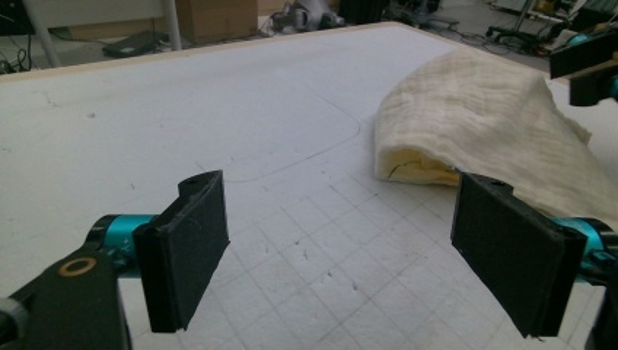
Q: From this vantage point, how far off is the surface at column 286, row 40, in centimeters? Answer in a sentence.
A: Looking through the camera, the surface at column 286, row 40 is about 44.7 cm away.
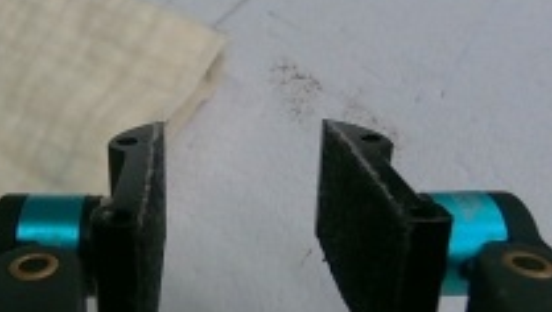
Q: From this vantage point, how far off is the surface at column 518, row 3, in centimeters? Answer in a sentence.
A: Looking through the camera, the surface at column 518, row 3 is about 24.8 cm away.
